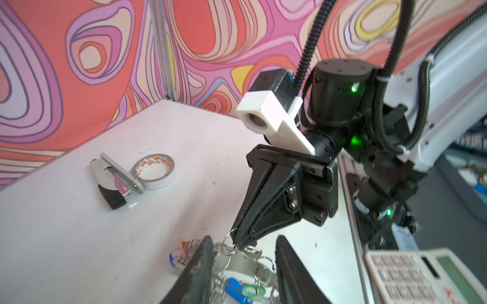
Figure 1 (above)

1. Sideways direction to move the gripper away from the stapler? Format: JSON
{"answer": "right"}
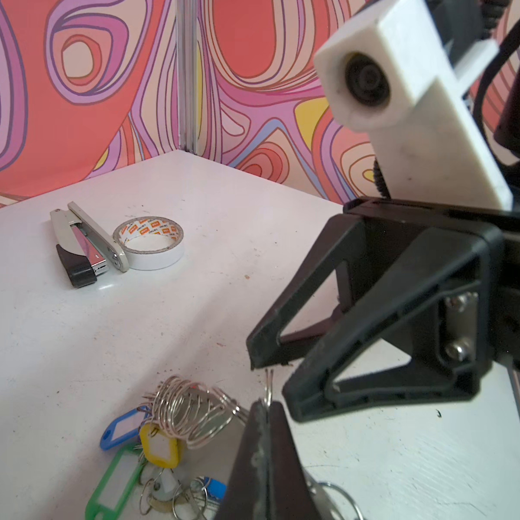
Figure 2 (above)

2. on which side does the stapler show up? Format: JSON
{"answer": "left"}
